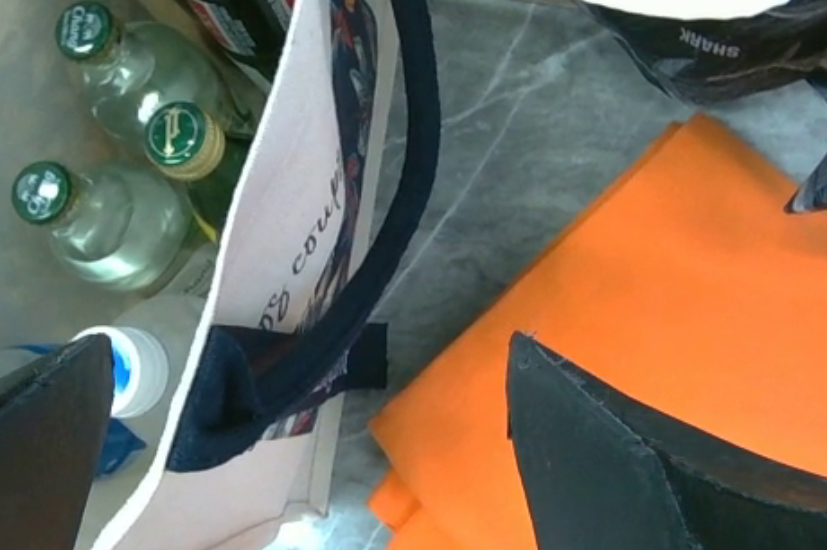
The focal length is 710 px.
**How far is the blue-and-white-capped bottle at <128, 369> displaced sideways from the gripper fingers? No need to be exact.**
left 6 cm

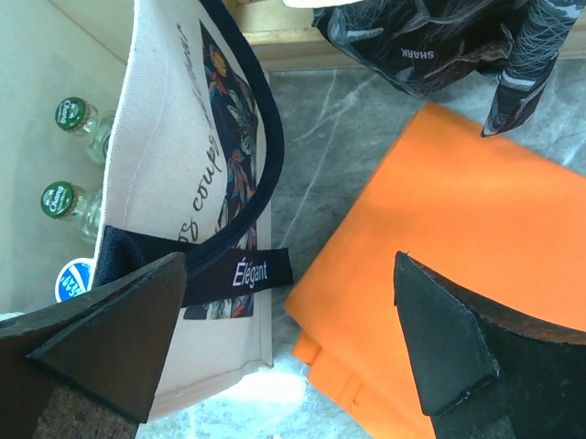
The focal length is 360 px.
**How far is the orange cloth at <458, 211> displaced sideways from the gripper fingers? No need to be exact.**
right 14 cm

